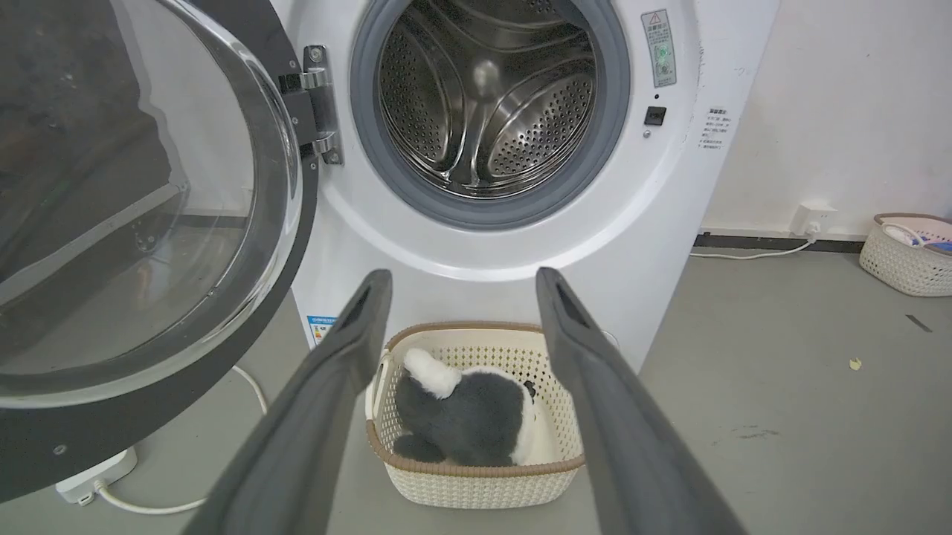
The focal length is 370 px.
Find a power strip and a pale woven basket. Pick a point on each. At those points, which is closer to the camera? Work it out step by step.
Power strip: pixel (77, 491), depth ≈ 47.8 cm
Pale woven basket: pixel (503, 346), depth ≈ 60.9 cm
Depths: 47.8 < 60.9
Answer: power strip
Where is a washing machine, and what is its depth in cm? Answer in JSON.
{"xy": [262, 149], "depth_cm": 30.6}
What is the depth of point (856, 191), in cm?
100.1
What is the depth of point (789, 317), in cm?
85.4
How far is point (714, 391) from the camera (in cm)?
68.0
